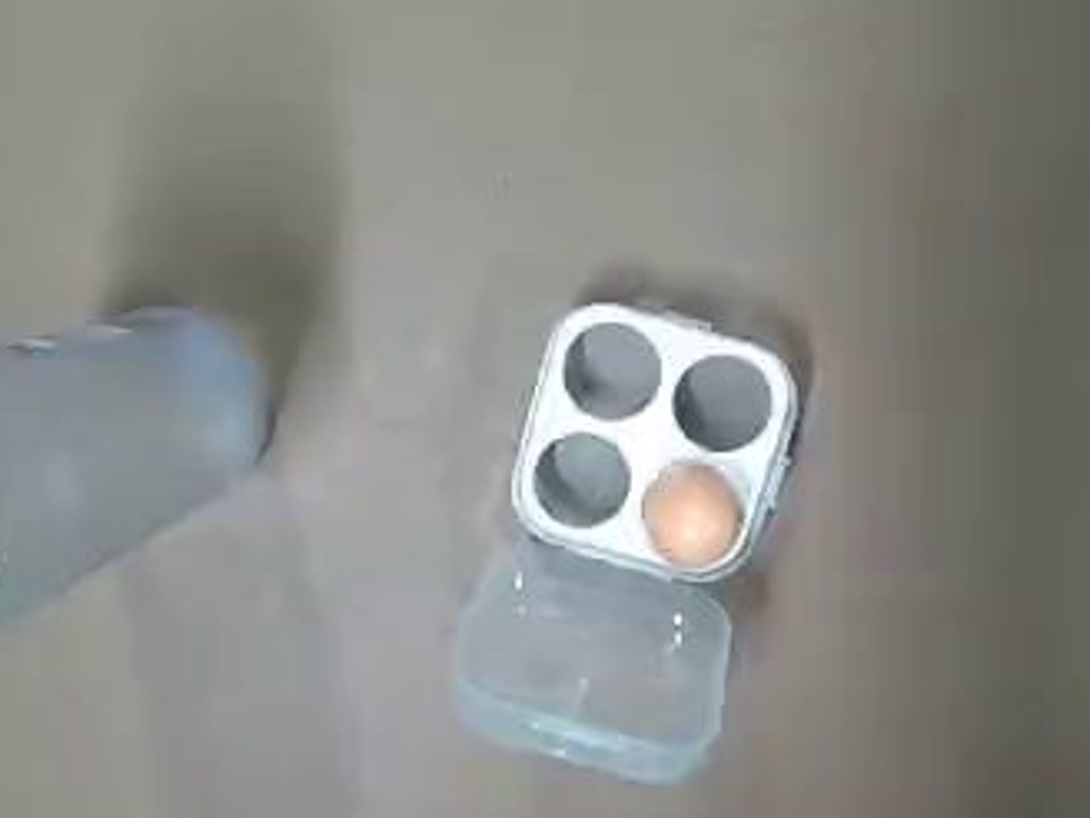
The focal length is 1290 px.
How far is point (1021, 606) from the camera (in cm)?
56.6
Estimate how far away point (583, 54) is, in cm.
52.1
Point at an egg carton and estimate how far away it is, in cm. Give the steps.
Location: (643, 390)
Edges: (529, 406), (781, 478)
Apparent span = √((781 − 529)² + (478 − 406)²) = 262 px
Actual span ≈ 10.8 cm
Distance from the camera = focal length × actual span ÷ apparent span = 1290 × 10.8 ÷ 262 = 53.2 cm
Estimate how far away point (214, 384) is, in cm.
52.1
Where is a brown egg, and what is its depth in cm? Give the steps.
Location: (692, 513)
Edges: (656, 480), (726, 551)
Apparent span = √((726 − 656)² + (551 − 480)²) = 100 px
Actual span ≈ 4.0 cm
Distance from the camera = focal length × actual span ÷ apparent span = 1290 × 4.0 ÷ 100 = 51.6 cm
